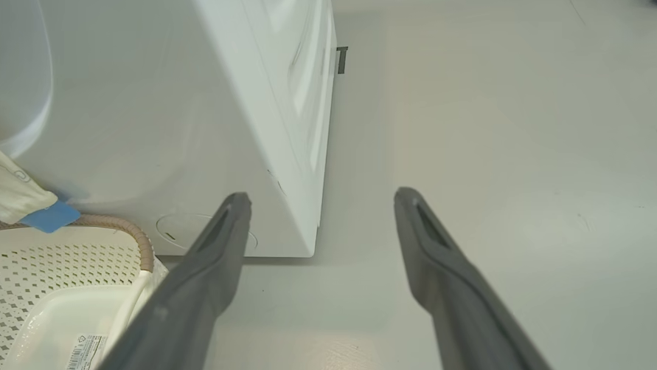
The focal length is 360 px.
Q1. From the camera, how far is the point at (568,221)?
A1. Roughly 17.4 inches.

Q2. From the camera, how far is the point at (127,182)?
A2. Roughly 12.5 inches.

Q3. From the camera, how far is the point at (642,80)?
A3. Roughly 21.1 inches.

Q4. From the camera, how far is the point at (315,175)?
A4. Roughly 17.4 inches.

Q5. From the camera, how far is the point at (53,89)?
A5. Roughly 8.9 inches.

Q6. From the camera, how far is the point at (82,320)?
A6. Roughly 18.2 inches.

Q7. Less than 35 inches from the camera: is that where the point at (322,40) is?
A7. Yes.

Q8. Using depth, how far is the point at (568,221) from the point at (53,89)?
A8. Roughly 20.8 inches.

